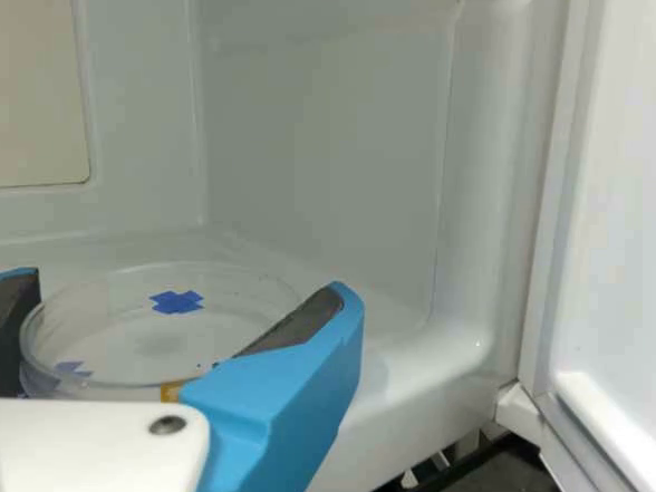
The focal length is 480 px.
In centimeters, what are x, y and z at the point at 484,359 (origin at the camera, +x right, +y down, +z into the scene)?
(6.4, 4.6, 19.9)

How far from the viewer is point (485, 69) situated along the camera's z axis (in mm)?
178

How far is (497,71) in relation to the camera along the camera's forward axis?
174mm

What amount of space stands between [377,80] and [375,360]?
12.7 cm

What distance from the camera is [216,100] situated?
367mm

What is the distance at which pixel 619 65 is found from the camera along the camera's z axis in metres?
0.131

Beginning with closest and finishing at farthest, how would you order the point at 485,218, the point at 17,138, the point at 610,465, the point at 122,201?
the point at 610,465 → the point at 485,218 → the point at 17,138 → the point at 122,201

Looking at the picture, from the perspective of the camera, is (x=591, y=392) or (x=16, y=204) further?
(x=16, y=204)

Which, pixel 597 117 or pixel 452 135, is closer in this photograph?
pixel 597 117

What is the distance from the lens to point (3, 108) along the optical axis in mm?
321

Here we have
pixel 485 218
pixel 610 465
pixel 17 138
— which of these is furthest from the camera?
pixel 17 138

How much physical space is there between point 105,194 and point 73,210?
0.025m

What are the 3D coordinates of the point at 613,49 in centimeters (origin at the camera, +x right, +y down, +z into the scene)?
(7.7, -5.3, 13.4)

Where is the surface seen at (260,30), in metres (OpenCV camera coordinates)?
(-0.042, -0.134, 0.304)

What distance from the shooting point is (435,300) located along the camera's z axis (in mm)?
211

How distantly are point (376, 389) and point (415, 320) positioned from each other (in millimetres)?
54

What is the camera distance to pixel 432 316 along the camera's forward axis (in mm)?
213

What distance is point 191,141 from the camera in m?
0.393

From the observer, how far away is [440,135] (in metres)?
0.199

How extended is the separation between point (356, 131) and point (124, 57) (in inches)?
8.43

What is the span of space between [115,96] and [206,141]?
7.1 cm

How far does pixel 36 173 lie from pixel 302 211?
194 millimetres

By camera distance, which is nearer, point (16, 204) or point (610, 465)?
point (610, 465)
